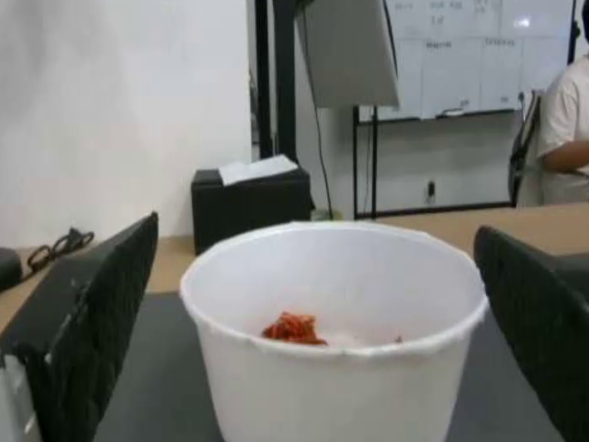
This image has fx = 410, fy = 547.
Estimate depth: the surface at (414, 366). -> 9.0 inches, roughly.
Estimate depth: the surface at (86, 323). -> 3.4 inches, roughly.
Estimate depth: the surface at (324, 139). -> 117.9 inches, roughly.
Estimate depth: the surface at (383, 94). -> 71.7 inches, roughly.
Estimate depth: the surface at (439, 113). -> 114.8 inches, roughly.
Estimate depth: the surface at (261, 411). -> 9.4 inches, roughly.
